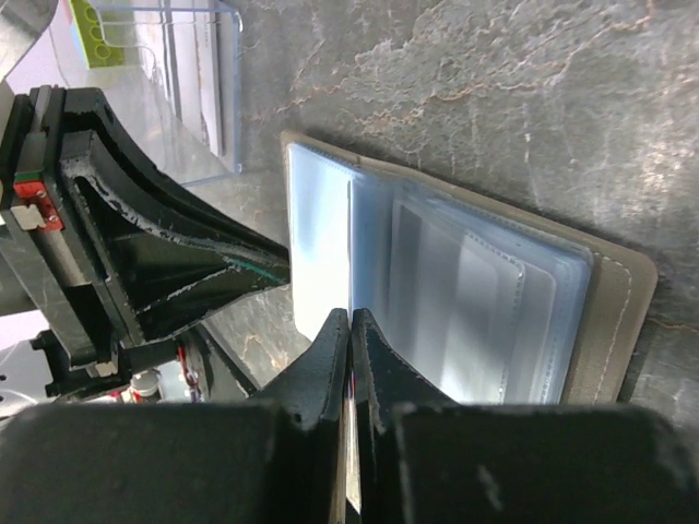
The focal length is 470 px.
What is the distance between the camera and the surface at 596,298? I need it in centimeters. 11.2
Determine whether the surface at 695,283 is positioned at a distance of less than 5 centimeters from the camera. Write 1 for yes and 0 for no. 0
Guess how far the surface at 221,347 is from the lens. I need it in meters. 0.464
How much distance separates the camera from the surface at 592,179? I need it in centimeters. 10.6
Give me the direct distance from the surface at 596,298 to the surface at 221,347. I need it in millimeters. 405
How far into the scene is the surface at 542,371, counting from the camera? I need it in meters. 0.129
